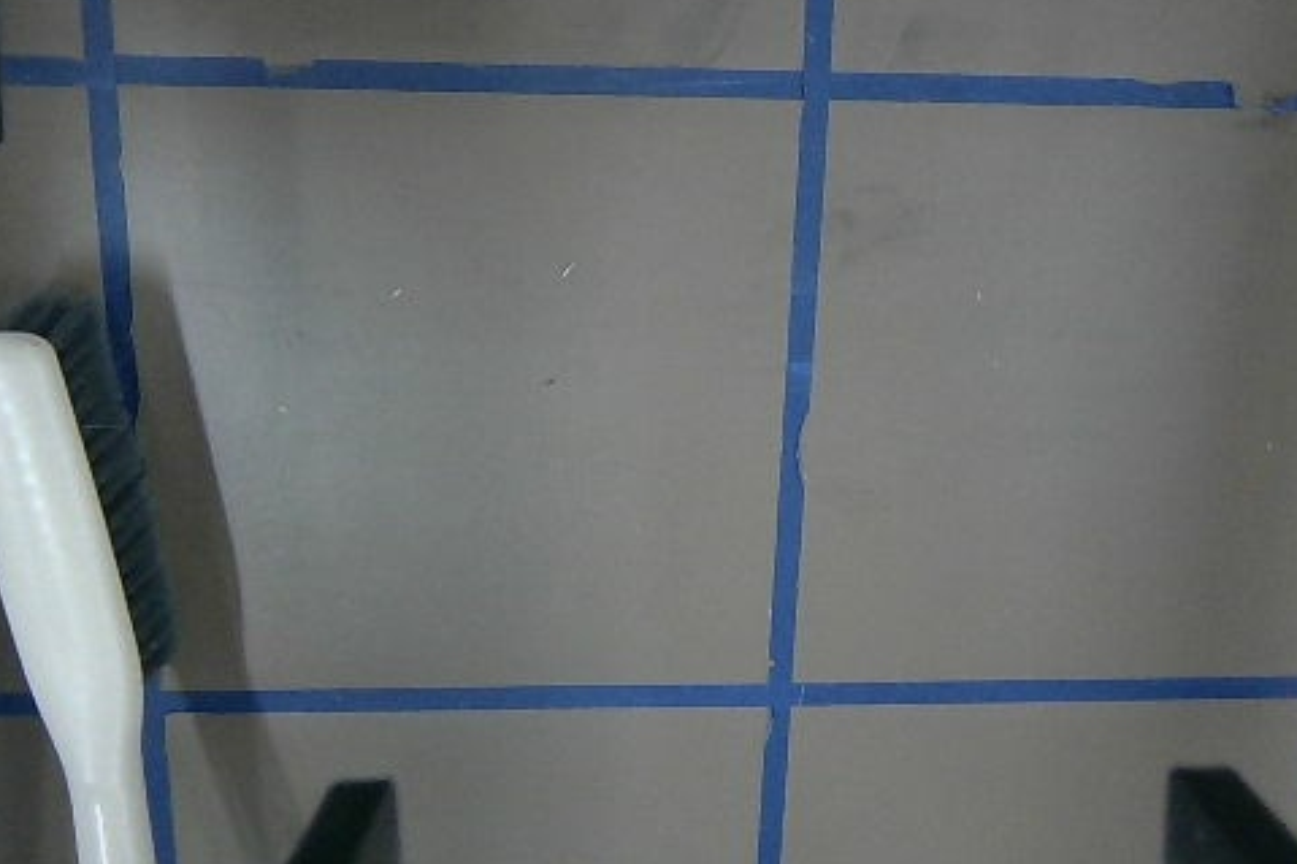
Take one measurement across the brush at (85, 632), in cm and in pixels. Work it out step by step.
Real span ≈ 5.7 cm
Edge pixels: (19, 650), (171, 610)
Span in pixels = sqrt((171 - 19)^2 + (650 - 610)^2) = 157 px
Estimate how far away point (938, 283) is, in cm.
46.2
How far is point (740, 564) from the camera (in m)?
0.48
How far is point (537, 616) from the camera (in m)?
0.48
